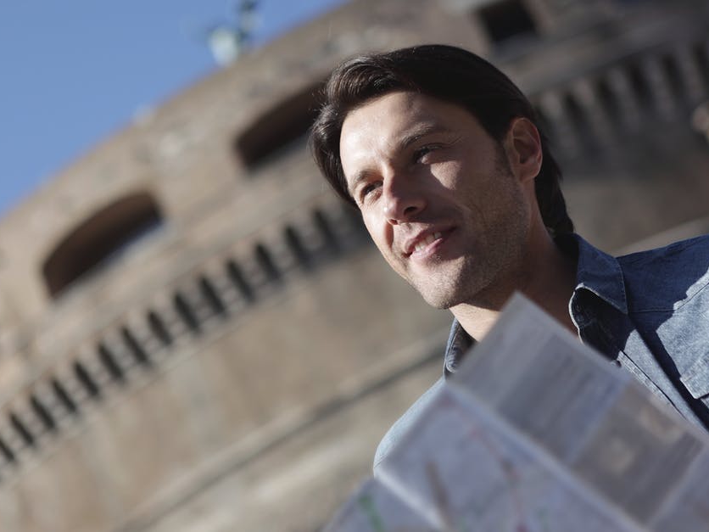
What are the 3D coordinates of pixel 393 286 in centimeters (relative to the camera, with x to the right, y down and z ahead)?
(30, 16, 1056)

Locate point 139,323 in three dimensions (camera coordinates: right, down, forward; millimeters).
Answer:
(-1752, 470, 10874)

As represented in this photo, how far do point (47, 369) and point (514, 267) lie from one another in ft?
33.1

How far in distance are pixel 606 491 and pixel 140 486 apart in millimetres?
10192

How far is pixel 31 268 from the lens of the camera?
11725 mm

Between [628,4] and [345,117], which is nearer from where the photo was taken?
[345,117]

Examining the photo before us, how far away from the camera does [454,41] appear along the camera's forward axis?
11.1m

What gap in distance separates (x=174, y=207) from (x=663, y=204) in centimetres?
403

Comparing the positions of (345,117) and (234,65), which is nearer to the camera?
(345,117)

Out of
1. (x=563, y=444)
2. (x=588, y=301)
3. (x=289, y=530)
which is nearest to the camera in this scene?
(x=563, y=444)

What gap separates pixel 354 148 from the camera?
1.47 m

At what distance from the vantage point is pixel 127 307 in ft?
35.9

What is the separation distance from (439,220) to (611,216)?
9496 millimetres

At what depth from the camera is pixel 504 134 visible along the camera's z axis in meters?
1.54

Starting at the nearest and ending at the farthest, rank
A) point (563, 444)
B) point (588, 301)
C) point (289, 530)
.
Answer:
point (563, 444) < point (588, 301) < point (289, 530)

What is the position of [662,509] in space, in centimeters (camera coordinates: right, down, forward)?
(23, 18, 101)

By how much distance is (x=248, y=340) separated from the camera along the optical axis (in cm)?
1071

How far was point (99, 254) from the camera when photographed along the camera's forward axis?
12539 millimetres

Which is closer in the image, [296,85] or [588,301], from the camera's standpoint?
[588,301]

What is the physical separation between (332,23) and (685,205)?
132 inches

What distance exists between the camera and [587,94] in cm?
1086

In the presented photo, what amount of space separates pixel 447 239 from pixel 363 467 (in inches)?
354

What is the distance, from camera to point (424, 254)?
138 centimetres
